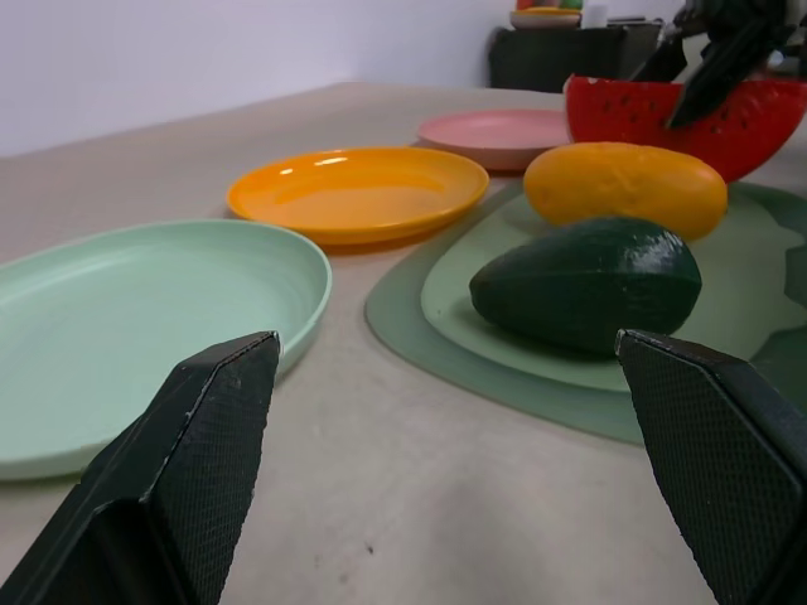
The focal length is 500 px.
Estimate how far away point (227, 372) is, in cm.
7.7
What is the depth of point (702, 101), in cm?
30.5
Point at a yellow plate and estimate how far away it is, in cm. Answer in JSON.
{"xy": [373, 194], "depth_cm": 38.3}
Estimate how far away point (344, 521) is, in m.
0.147
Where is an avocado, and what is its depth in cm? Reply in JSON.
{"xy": [600, 276], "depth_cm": 17.6}
